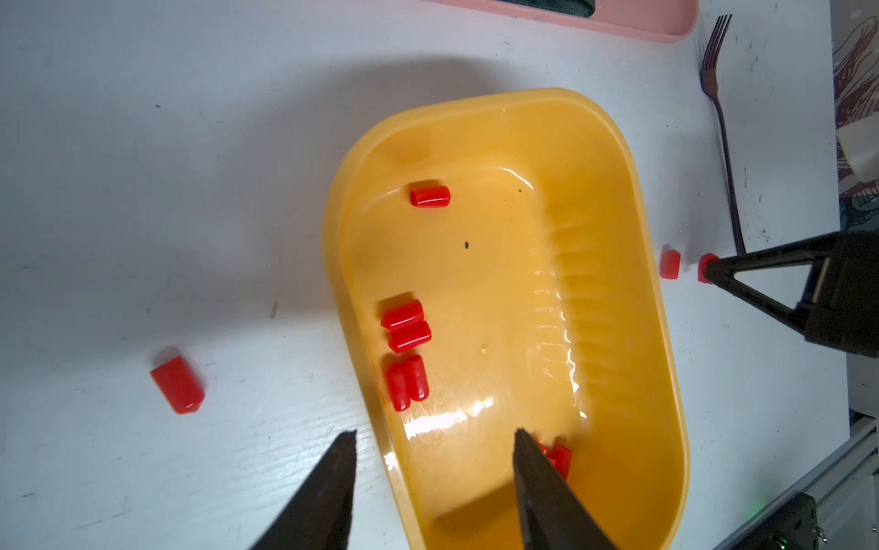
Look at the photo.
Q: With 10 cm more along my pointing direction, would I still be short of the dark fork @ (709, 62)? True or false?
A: true
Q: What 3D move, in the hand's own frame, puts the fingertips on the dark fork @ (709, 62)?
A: 25.7 cm right, 12.1 cm up, 27.6 cm forward
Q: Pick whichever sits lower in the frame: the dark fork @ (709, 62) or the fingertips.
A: the fingertips
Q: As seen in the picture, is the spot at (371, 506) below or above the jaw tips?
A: below
